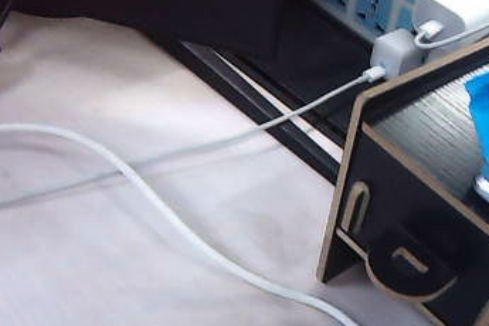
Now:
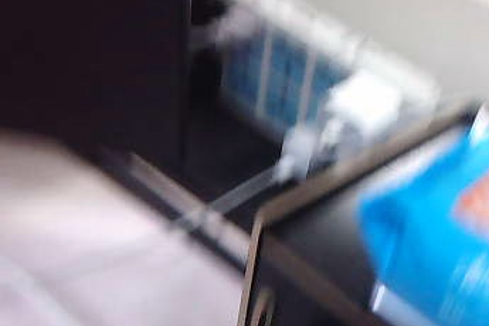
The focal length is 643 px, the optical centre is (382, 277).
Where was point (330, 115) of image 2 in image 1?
[425, 18]
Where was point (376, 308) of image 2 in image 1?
[483, 195]
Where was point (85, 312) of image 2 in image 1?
[178, 203]
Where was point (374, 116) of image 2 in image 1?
[474, 16]
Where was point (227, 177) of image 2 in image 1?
[316, 82]
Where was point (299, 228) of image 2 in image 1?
[402, 115]
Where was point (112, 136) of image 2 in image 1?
[208, 26]
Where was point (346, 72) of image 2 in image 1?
out of view
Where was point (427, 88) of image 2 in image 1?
out of view
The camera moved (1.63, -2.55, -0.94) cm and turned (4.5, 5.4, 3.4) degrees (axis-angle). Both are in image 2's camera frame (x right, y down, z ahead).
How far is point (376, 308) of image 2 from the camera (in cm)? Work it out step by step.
In image 1: (483, 195)
Lens distortion: small
Without the rotation = (483, 195) rotated by (-4.5, -5.4, -3.4) degrees = (418, 243)
Parallax in y = 243 − 308 = -65 px
Pixels from centre = 243 − 277 = -34 px
Depth = (focal length × move down − pixels from centre × move ahead) / parallax = (643 × (-2.55) − (-34) × (-0.94)) / (-65) = (-1639.65 − 31.96) / (-65) = -1671.61 / (-65) = 25.7 cm
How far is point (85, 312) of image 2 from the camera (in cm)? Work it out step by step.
In image 1: (178, 203)
Lens distortion: small
Without the rotation = (178, 203) rotated by (-4.5, -5.4, -3.4) degrees = (108, 267)
Parallax in y = 267 − 312 = -45 px
Pixels from centre = 267 − 277 = -10 px
Depth = (focal length × move down − pixels from centre × move ahead) / parallax = (643 × (-2.55) − (-10) × (-0.94)) / (-45) = (-1639.65 − 9.4) / (-45) = -1649.05 / (-45) = 36.6 cm
